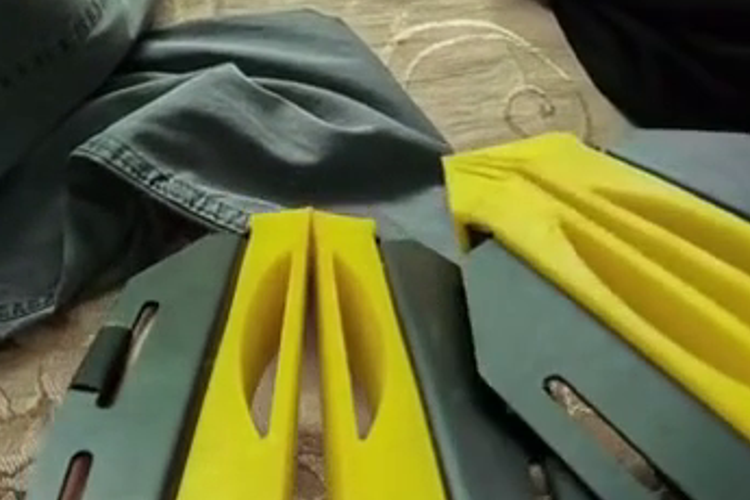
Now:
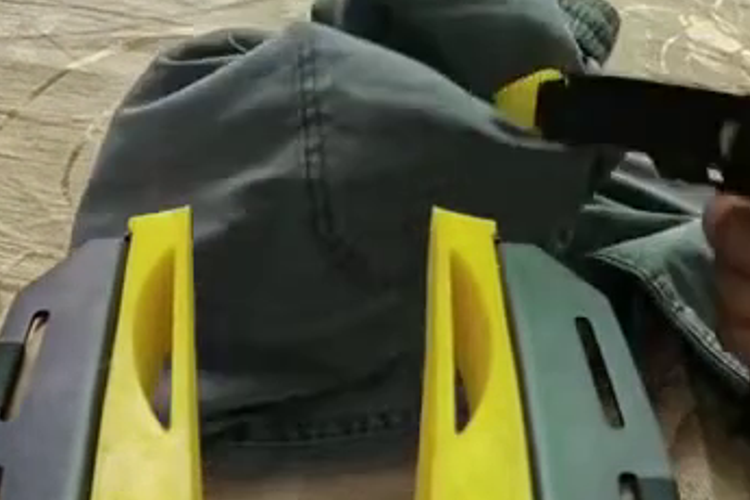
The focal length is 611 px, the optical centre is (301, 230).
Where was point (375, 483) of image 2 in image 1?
out of view
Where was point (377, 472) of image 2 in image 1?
out of view
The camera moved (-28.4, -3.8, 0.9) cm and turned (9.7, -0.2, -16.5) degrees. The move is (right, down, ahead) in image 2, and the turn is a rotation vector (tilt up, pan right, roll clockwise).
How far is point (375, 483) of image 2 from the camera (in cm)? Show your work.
Same point in image 1: out of view, so can't triangulate
Depth by eye ≈ 27.6 cm
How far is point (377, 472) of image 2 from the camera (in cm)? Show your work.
Same point in image 1: out of view, so can't triangulate
Depth by eye ≈ 27.9 cm
